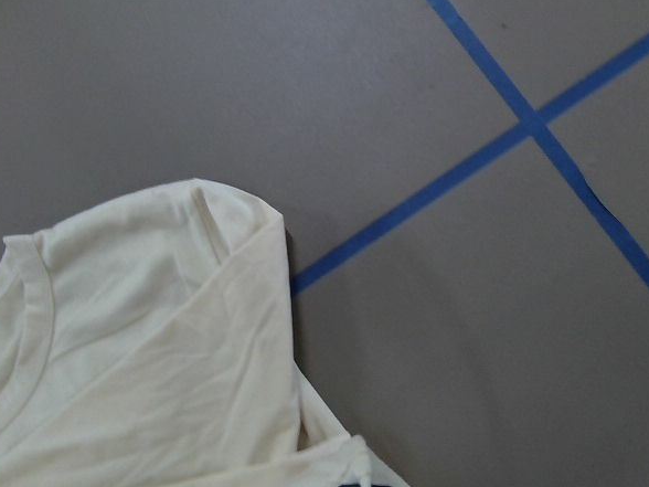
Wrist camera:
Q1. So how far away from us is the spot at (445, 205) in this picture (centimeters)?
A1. 29.9 centimeters

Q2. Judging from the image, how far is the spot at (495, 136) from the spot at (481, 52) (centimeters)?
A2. 5.2 centimeters

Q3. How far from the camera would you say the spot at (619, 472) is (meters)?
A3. 0.271 meters

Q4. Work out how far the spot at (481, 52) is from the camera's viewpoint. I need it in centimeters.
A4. 30.4 centimeters

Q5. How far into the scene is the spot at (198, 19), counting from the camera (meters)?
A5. 0.334 meters

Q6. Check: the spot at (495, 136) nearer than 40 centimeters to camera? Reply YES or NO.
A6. YES

